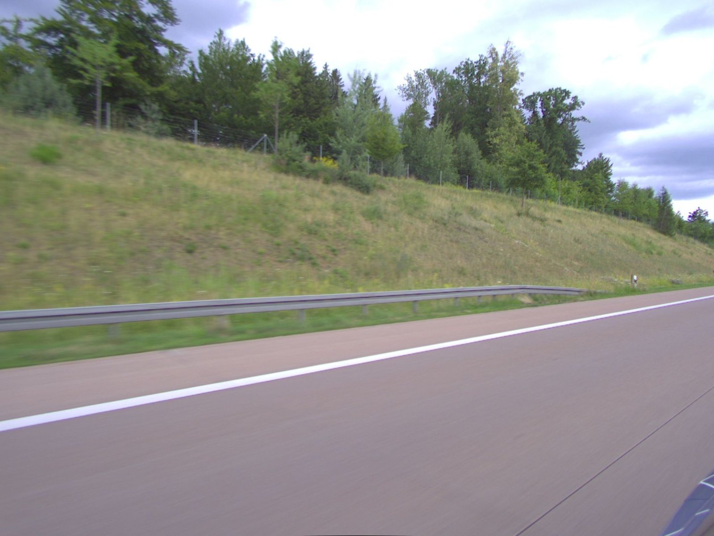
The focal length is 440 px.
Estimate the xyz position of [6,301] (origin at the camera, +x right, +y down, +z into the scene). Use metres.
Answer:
(-7.68, 0.71, 9.74)

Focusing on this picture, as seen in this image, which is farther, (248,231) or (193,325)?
(248,231)

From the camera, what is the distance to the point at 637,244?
54.5m

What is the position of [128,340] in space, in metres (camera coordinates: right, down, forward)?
(-4.06, 1.24, 7.90)

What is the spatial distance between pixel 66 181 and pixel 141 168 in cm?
402

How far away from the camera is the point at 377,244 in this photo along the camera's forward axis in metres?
21.8

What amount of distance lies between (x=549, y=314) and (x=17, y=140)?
21263 mm

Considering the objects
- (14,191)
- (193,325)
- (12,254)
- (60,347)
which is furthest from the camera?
(14,191)

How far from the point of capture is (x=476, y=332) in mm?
9663

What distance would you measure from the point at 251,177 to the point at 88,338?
1736cm

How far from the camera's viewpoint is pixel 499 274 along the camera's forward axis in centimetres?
2528

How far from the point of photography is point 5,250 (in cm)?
1190

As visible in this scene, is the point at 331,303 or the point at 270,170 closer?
the point at 331,303

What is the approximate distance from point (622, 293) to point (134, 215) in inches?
890

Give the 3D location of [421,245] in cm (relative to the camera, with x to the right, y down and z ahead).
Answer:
(362, -119, 2487)

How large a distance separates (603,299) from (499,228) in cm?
1628

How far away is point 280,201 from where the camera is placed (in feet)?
73.2

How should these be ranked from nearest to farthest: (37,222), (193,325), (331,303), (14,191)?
(193,325), (331,303), (37,222), (14,191)

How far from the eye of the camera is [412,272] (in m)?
20.4

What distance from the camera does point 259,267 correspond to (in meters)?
15.9

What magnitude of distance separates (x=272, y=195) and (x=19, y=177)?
10.1 m

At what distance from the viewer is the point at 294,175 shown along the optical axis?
27.9 m

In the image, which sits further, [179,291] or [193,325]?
[179,291]
